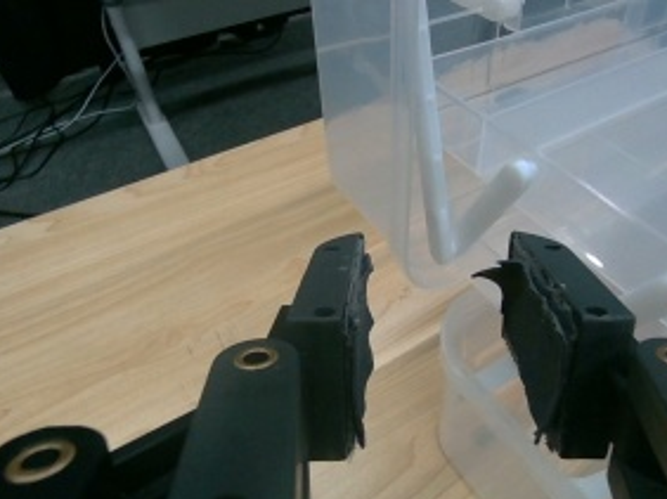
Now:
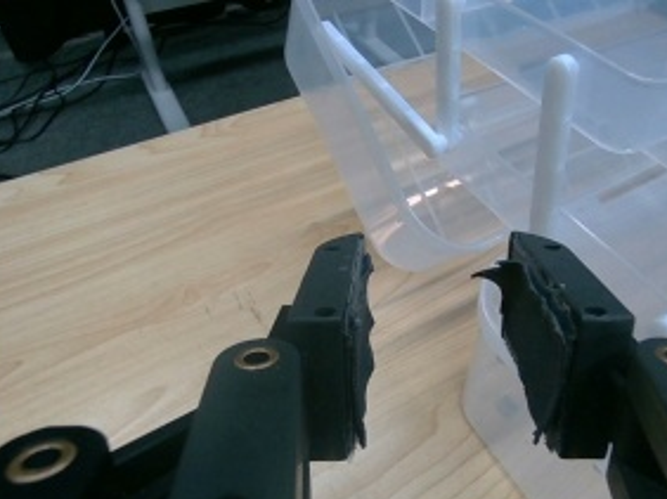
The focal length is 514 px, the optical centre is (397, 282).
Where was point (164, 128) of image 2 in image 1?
[160, 160]
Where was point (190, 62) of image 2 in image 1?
[185, 93]
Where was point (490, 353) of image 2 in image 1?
[456, 390]
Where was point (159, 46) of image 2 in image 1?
[154, 78]
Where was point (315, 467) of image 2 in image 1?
out of view
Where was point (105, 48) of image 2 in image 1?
[101, 83]
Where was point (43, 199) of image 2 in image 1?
[32, 247]
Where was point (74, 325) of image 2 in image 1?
[61, 371]
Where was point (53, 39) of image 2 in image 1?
[50, 76]
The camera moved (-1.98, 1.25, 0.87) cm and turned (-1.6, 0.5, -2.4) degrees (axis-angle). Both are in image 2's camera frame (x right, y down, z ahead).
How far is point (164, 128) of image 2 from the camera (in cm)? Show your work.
Match in image 1: (160, 160)
Lens distortion: small
Without the rotation = (160, 160) rotated by (1.6, -0.5, 2.4) degrees = (158, 134)
Shift in x = 158 - 164 = -6 px, too small to triangulate
Estimated depth ~ 148.8 cm
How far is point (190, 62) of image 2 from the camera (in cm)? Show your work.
Match in image 1: (185, 93)
Lens distortion: small
Without the rotation = (185, 93) rotated by (1.6, -0.5, 2.4) degrees = (186, 67)
Shift in y = 67 - 62 = 5 px, too small to triangulate
Estimated depth ~ 172.9 cm
